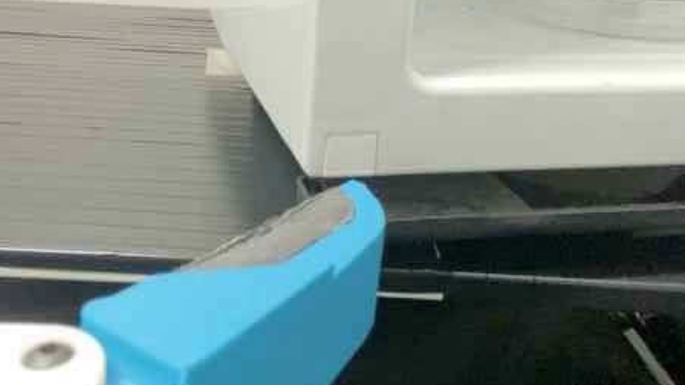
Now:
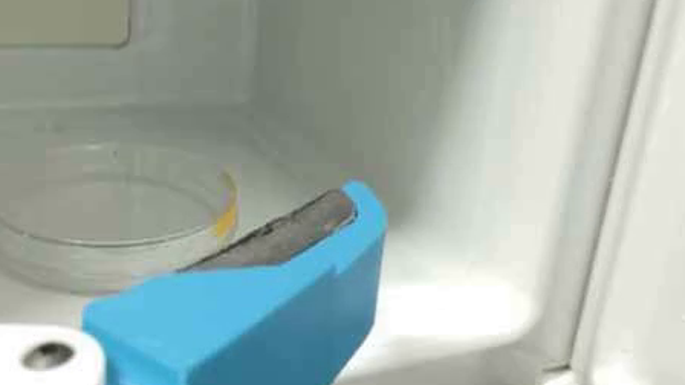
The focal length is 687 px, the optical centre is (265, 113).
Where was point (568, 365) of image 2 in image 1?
out of view
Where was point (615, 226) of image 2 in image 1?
out of view
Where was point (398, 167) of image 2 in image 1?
out of view
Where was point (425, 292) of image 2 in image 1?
out of view
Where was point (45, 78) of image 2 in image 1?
out of view
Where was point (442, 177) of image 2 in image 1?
out of view
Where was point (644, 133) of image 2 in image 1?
out of view
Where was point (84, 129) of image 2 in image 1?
out of view
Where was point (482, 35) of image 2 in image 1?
out of view
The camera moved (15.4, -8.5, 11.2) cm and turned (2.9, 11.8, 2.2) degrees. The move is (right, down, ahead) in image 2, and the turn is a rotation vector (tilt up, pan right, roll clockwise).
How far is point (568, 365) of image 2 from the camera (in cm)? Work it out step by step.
In image 1: out of view, so can't triangulate
Depth ≈ 24.4 cm
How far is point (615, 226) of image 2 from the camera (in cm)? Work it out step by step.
In image 1: out of view, so can't triangulate
Depth ≈ 21.9 cm
